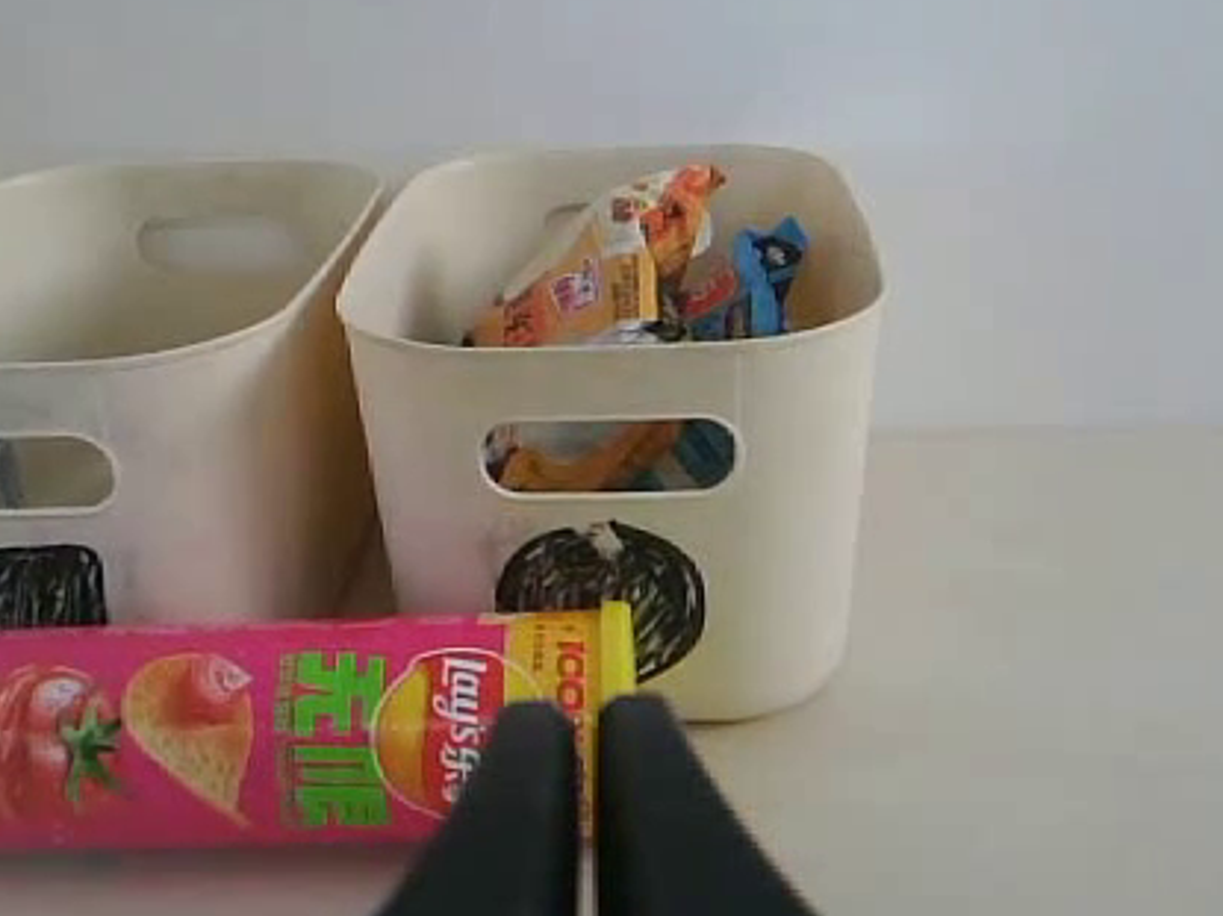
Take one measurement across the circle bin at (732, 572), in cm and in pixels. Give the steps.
Actual size ≈ 15.9 cm
Edges: (366, 432), (867, 432)
Size in the image = 867 − 366 = 501 px
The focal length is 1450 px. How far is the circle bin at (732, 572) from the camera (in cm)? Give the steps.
Depth = focal length × actual size ÷ size in the image = 1450 × 15.9 ÷ 501 = 46.0 cm
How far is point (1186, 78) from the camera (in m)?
0.606
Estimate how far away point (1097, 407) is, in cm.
67.3
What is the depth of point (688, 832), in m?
0.092
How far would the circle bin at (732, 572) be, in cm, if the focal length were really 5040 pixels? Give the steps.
Depth = focal length × actual size ÷ size in the image = 5040 × 15.9 ÷ 501 = 160.0 cm
